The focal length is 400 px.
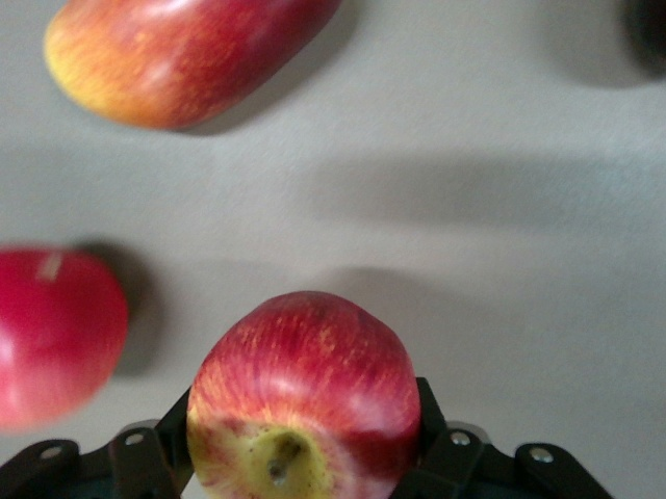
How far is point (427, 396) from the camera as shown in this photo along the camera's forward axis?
13.8 cm

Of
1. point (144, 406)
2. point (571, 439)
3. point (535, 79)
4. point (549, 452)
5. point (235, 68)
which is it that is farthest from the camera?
point (144, 406)

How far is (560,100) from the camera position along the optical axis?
171mm

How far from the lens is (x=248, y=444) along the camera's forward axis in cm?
10.9

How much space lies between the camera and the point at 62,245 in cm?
21.0

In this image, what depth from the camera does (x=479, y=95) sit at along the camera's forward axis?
0.174 m

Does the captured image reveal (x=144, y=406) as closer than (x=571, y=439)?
No

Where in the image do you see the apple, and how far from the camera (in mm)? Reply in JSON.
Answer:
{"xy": [303, 375], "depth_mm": 104}

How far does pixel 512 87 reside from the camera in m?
0.172

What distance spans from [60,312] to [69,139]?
0.318ft

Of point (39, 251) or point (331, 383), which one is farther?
point (39, 251)

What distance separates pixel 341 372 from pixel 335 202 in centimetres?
10.1

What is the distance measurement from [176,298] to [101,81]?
106 mm

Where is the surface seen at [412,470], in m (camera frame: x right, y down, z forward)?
(0.017, 0.048, 0.090)

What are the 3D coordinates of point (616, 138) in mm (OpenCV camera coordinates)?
(120, -49, 171)

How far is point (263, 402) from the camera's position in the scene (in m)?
0.106

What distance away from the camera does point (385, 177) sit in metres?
0.185

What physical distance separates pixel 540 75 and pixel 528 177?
0.043 meters
